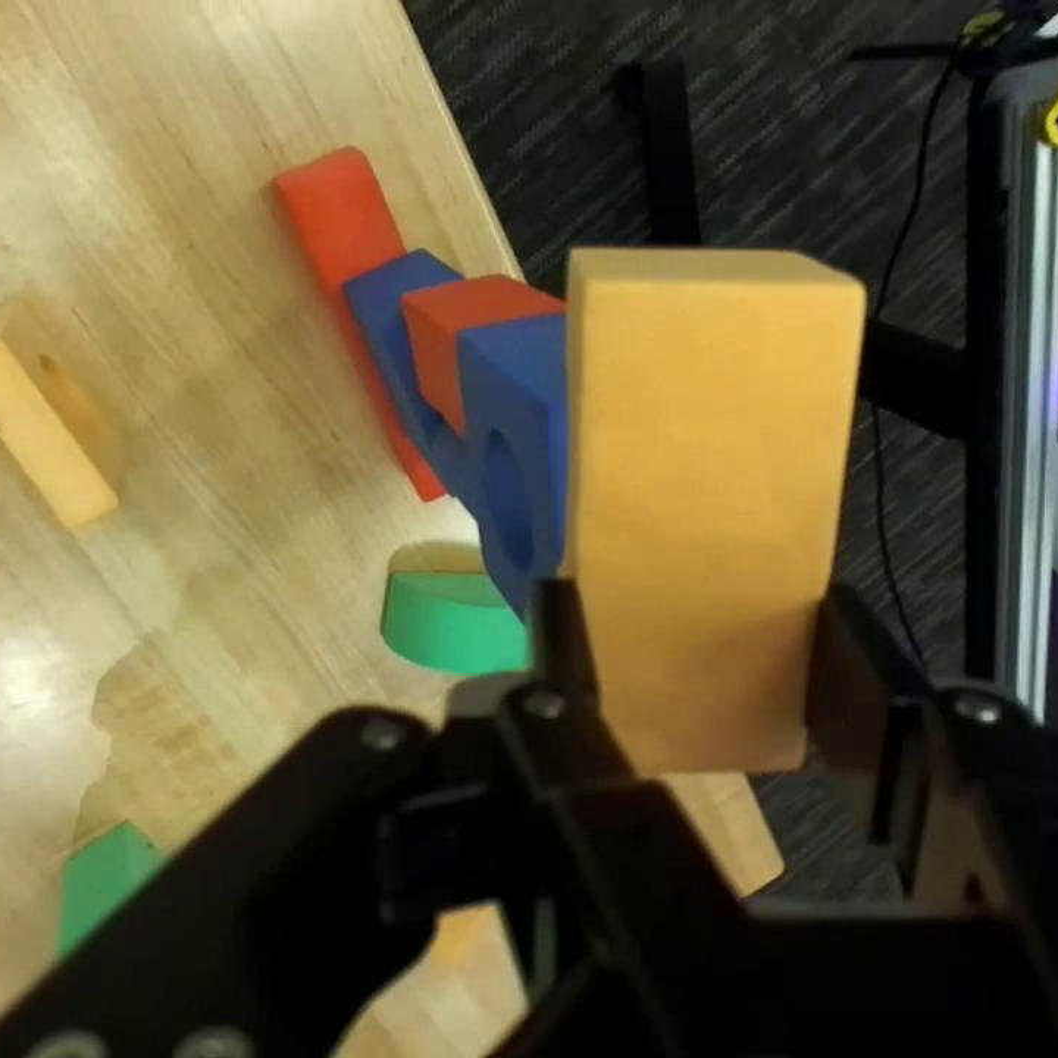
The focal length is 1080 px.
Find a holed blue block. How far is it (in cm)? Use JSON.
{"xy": [510, 354], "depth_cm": 27.0}
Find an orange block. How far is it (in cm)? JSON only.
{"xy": [334, 203], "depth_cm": 42.8}
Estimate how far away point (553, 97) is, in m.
1.445
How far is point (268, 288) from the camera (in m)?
0.471
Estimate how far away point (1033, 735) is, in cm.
12.0
